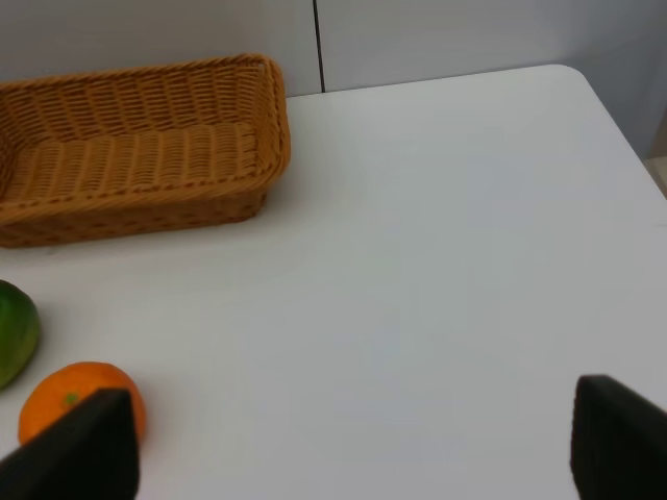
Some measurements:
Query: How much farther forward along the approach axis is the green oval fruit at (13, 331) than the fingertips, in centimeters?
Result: Roughly 27.9cm ahead of the tips.
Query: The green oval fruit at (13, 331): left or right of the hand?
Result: Confirmed: left.
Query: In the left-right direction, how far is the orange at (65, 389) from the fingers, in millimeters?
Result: From here, 154mm left.
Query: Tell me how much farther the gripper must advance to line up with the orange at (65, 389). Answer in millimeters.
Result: About 219mm, forward only.
